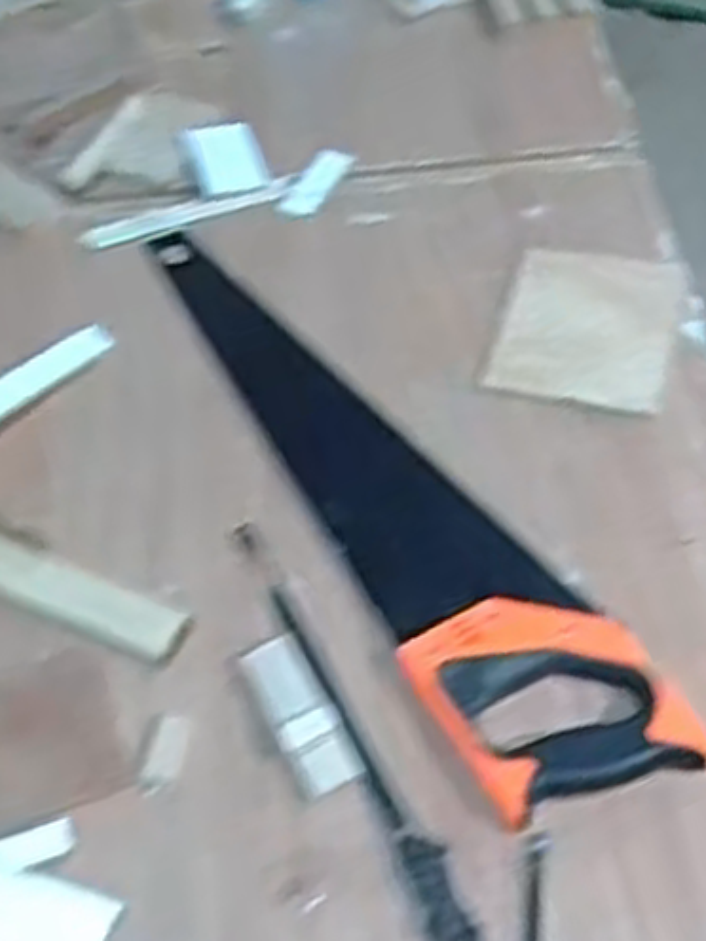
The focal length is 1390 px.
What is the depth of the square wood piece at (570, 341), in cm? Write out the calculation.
Edge pixels: (500, 314), (675, 343)
Actual span ~ 12.1 cm
Span in pixels = sqrt((675 - 500)**2 + (343 - 314)**2) = 177 px
Depth = focal length * actual span / span in pixels = 1390 * 12.1 / 177 = 95.0 cm
